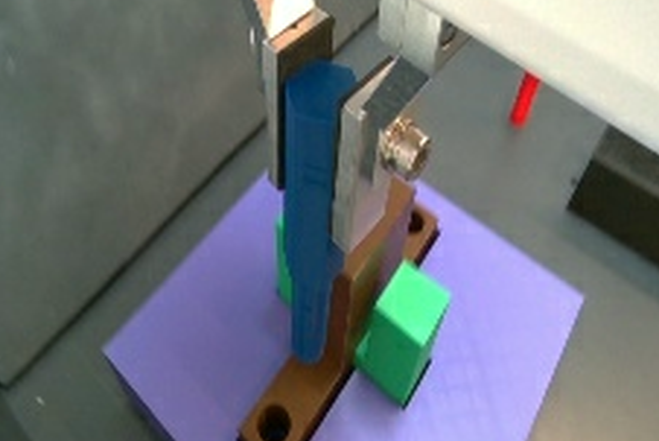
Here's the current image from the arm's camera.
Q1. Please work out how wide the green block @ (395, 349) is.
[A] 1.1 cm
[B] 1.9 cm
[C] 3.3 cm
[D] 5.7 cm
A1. [C]

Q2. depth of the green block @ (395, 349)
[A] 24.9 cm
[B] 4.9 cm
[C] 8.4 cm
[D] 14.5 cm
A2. [A]

